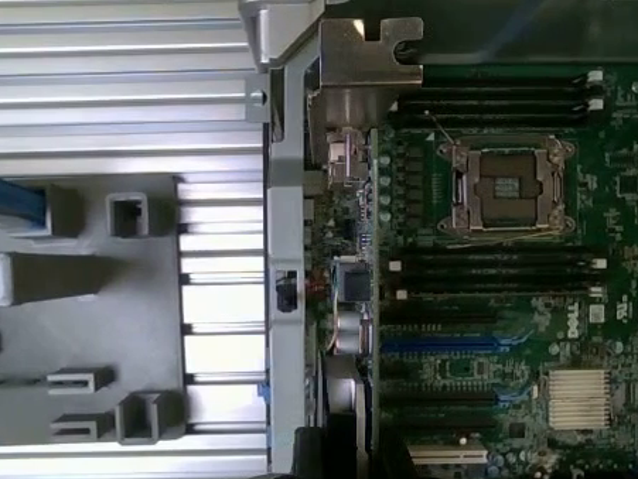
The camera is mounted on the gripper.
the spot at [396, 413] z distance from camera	16 inches
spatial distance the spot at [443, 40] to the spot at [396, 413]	10 inches
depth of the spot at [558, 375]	16 inches
